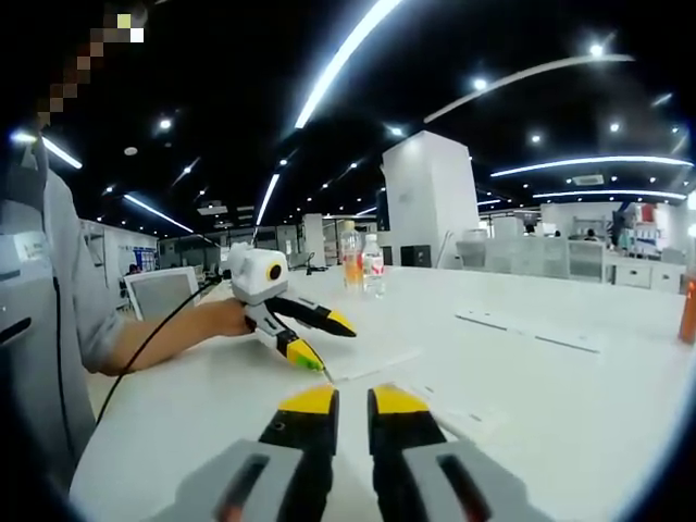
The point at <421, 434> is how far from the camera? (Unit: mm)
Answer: Approximately 65 mm
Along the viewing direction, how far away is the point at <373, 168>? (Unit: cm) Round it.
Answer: Approximately 429 cm
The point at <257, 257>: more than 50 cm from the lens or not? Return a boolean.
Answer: False
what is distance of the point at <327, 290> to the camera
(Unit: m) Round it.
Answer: Approximately 0.81 m
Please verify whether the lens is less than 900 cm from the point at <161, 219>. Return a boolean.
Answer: True
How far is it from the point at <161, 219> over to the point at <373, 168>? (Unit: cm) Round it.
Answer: Approximately 594 cm
